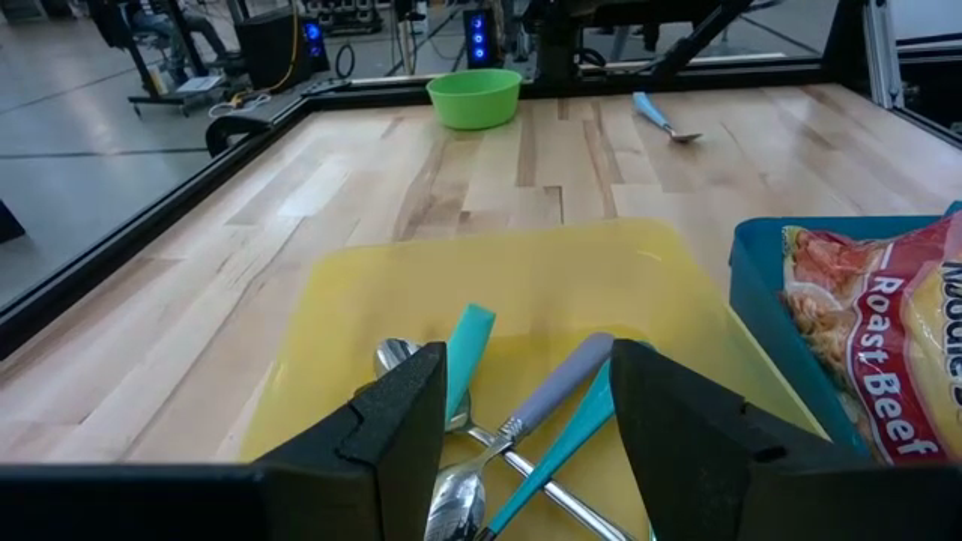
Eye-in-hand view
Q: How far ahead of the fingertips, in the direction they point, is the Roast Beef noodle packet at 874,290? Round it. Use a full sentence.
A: Measured along the approach axis, the fingertips are short of the Roast Beef noodle packet at 874,290 by 7 centimeters.
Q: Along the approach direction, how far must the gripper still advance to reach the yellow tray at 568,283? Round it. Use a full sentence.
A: Depth-wise, along the approach, the yellow tray at 568,283 lies in front of the fingers by 15 centimeters.
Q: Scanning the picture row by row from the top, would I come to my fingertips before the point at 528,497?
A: Yes.
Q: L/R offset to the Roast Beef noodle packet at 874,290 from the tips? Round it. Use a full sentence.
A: The lateral shift required before the jaws line up with the Roast Beef noodle packet at 874,290 is 13 centimeters to the right.
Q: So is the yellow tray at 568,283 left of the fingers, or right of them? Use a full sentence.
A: Relative to the end effector, the yellow tray at 568,283 falls on the right.
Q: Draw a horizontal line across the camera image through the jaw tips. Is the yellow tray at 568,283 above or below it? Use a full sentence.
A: The yellow tray at 568,283 appears above the jaw tips in the camera image.
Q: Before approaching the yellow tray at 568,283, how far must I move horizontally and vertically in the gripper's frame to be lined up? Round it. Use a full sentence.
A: To line the gripper up with the yellow tray at 568,283 in its own frame, it should move 3 centimeters to the right and 4 centimeters down.
